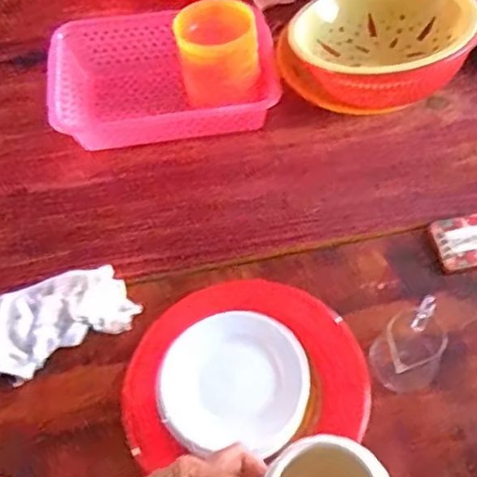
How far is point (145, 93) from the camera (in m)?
0.849
